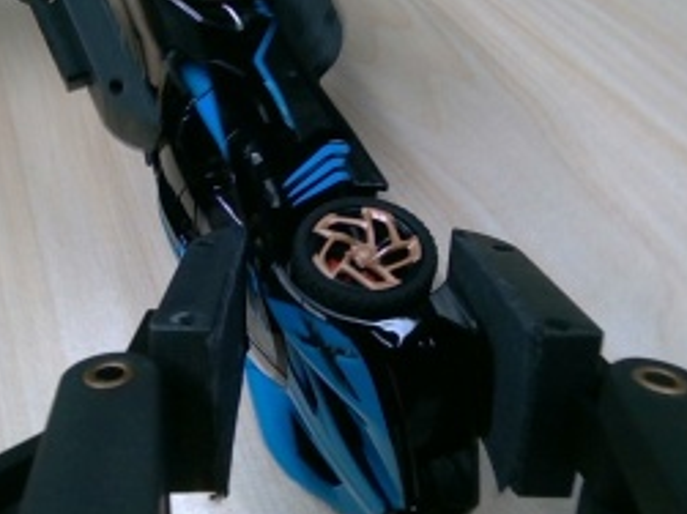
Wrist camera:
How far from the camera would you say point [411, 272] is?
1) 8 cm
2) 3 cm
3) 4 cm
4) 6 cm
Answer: 1) 8 cm
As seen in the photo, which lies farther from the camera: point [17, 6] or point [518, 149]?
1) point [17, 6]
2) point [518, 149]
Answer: 1) point [17, 6]
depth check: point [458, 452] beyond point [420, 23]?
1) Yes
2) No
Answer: 2) No
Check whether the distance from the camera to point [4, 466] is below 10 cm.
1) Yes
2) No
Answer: 1) Yes
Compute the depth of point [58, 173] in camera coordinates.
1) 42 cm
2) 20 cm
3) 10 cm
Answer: 2) 20 cm
